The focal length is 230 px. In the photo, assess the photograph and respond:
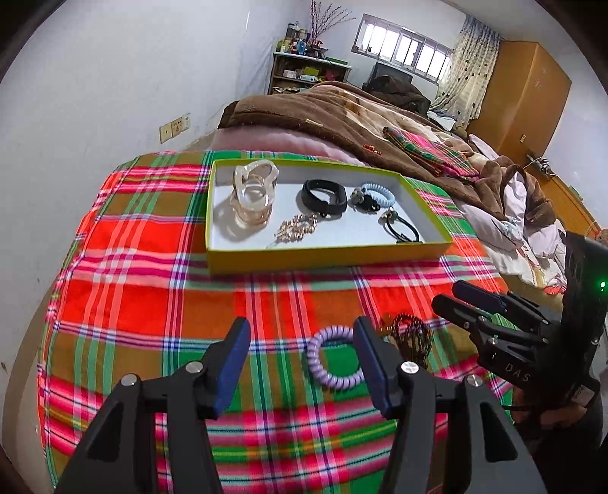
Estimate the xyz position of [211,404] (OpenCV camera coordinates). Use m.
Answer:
(-0.029, 0.047, 0.063)

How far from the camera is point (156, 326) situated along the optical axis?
0.150 meters

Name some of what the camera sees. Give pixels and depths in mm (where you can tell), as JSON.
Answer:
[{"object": "dark beaded bracelet", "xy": [412, 338]}, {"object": "black band", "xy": [325, 195]}, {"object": "wardrobe", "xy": [529, 95]}, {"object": "yellow-green box lid", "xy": [323, 255], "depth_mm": 201}, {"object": "brown blanket", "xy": [342, 114], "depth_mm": 605}, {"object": "light blue coil tie", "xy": [378, 193]}]

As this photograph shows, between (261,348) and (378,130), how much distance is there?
0.875 meters

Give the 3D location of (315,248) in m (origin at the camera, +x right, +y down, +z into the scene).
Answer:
(0.012, -0.011, 0.189)

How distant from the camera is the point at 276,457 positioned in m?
0.112

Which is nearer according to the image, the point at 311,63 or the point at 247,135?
the point at 247,135

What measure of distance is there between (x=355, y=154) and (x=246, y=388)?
0.506 m

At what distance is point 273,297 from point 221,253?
0.056 m

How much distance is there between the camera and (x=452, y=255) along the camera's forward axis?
0.280 metres

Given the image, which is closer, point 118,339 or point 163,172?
point 118,339

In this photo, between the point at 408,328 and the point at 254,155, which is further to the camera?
the point at 254,155

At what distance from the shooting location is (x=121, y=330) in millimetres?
137

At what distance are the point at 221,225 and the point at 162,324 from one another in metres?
0.117

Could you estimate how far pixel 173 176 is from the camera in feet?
0.878

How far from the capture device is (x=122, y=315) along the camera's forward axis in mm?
145

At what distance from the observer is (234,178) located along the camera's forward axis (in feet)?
0.706

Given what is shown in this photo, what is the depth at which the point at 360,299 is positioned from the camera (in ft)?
0.679
